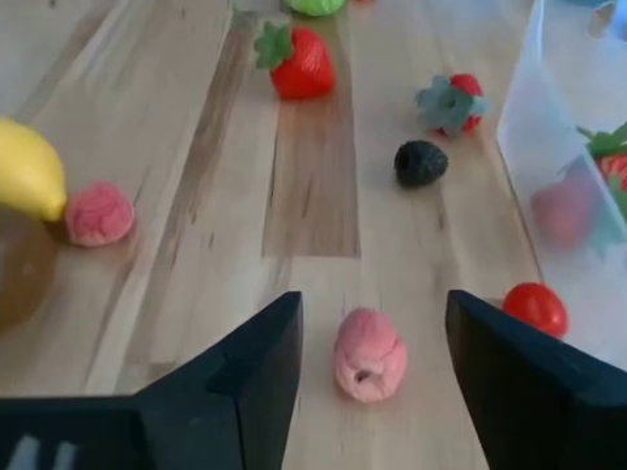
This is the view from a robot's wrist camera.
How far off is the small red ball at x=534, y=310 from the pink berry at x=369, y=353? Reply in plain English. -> roughly 68 mm
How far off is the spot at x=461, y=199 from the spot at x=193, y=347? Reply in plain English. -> roughly 145 mm
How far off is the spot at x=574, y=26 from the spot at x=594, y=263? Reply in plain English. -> roughly 265 mm
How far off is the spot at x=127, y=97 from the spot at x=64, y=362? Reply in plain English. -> roughly 163 mm
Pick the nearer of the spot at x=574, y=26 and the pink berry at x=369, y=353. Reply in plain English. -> It's the pink berry at x=369, y=353.
